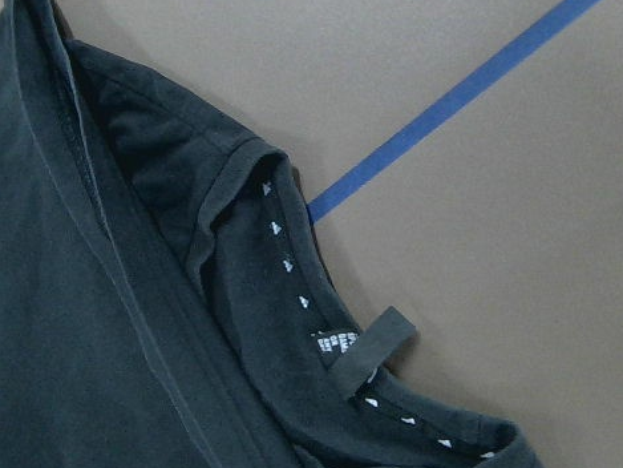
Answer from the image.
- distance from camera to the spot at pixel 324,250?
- It's roughly 308mm from the lens.
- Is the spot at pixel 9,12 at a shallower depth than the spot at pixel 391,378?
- No.
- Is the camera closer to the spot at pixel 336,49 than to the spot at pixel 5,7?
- Yes.
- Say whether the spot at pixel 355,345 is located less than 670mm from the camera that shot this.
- Yes.
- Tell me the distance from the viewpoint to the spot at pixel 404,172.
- 295mm or so.
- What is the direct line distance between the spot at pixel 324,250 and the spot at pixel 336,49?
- Estimated: 99mm.
